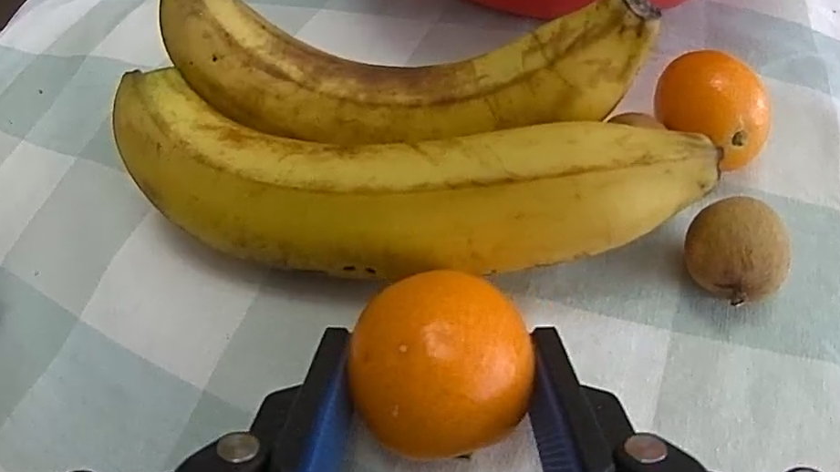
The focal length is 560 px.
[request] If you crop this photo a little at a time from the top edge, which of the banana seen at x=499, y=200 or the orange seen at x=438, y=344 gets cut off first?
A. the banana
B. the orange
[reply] A. the banana
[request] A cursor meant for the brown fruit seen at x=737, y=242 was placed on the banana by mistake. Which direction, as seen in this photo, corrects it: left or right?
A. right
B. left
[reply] A. right
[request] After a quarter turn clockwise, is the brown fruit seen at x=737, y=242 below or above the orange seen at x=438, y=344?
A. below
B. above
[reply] A. below
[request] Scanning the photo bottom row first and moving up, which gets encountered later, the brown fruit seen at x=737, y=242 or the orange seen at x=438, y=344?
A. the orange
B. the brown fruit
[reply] B. the brown fruit
